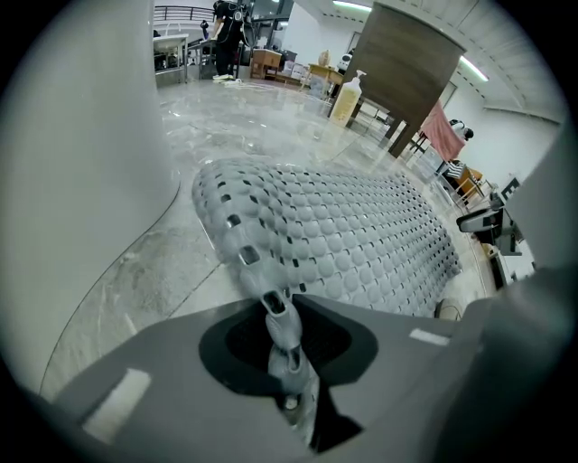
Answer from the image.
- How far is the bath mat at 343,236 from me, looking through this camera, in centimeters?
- approx. 18 centimeters
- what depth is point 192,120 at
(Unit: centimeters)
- approx. 32 centimeters
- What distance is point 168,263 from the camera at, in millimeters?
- approx. 122 millimeters
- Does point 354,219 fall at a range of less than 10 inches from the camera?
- yes
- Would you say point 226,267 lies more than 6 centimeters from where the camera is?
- yes
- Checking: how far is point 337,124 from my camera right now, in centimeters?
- approx. 60 centimeters
